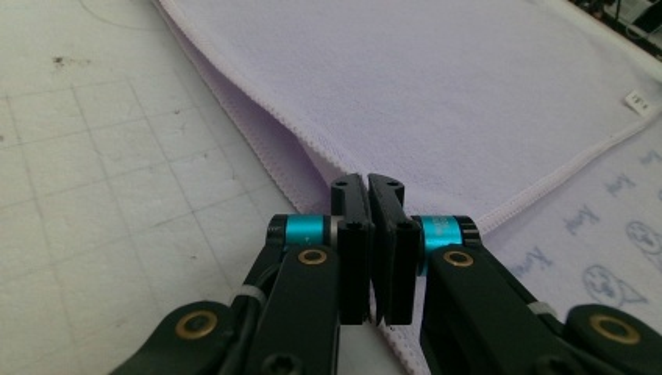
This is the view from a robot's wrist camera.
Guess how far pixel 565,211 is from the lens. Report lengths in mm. Maybe 170mm.
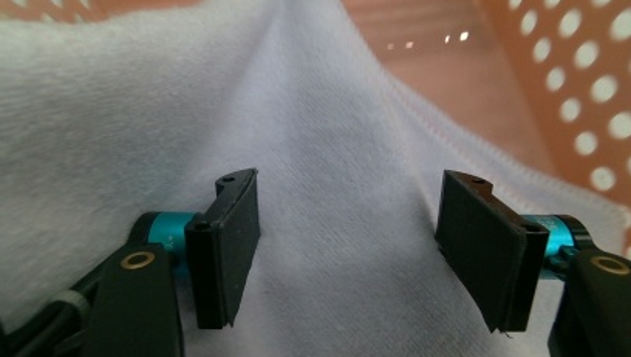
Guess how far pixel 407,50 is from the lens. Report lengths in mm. Maybe 178mm.
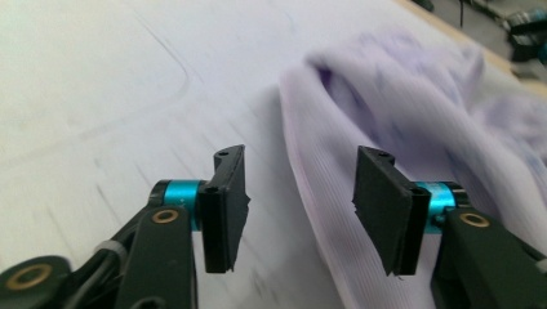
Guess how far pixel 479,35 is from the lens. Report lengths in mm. Maybe 2189mm.
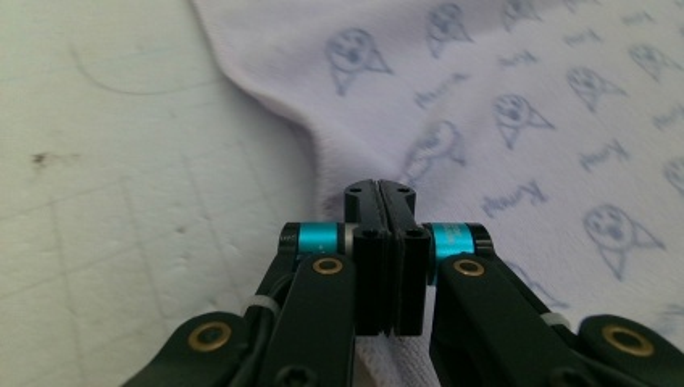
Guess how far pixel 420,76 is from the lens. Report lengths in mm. Maybe 149mm.
